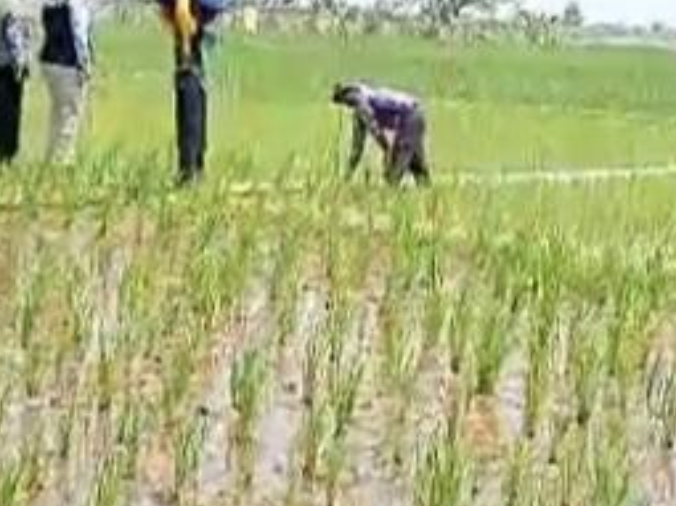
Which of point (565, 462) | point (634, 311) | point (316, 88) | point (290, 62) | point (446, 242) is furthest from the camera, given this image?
point (290, 62)

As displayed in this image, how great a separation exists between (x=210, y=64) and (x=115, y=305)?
3.34 meters

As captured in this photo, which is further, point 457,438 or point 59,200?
point 59,200

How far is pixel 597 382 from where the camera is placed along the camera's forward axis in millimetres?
5198

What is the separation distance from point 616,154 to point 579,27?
43165mm

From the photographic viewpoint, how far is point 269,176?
9.75m

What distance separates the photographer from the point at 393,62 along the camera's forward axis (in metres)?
28.3

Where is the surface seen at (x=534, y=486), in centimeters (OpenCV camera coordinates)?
(41, 49, 410)

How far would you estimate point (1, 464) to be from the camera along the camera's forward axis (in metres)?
4.04

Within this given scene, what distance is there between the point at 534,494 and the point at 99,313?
2141 millimetres

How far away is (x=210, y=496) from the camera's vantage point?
4075 millimetres

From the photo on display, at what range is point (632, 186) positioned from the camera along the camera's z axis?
1014cm

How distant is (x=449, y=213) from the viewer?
8.12m

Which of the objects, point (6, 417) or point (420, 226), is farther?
point (420, 226)

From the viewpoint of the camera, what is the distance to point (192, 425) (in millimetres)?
4445

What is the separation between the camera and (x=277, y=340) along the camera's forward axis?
18.7 ft

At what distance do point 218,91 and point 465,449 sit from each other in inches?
566

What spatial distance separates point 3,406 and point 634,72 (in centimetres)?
2580

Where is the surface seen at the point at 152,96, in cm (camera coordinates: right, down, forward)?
(-156, -132, 1653)

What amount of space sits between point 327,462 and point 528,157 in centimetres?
834

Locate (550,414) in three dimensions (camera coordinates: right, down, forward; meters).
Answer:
(0.53, 0.41, 4.93)

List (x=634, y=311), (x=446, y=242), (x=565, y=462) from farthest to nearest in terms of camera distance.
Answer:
(x=446, y=242), (x=634, y=311), (x=565, y=462)

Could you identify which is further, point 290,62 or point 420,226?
point 290,62
